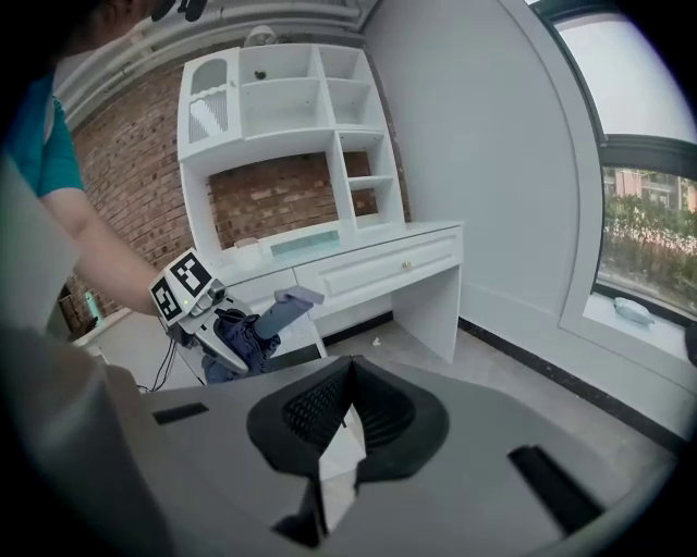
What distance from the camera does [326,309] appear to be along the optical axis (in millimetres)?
423

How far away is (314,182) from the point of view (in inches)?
37.37

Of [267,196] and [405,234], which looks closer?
[405,234]

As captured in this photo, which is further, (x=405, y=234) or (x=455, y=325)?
(x=455, y=325)

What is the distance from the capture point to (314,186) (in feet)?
3.137

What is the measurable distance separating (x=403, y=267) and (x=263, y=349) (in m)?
0.415

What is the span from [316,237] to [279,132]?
52.0cm

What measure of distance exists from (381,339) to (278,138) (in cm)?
138.0

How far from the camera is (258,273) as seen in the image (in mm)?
346

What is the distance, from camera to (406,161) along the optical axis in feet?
3.355

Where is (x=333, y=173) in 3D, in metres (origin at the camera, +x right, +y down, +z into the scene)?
(-0.081, -0.566, 0.813)

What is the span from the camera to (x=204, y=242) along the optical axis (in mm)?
616

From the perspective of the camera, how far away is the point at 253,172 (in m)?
0.807

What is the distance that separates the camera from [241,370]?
0.180 meters

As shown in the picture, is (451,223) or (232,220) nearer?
(451,223)

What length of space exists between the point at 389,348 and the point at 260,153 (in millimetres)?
1436

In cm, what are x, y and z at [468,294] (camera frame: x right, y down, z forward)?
(79.3, 12.0, 93.6)

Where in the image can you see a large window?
(642,217)
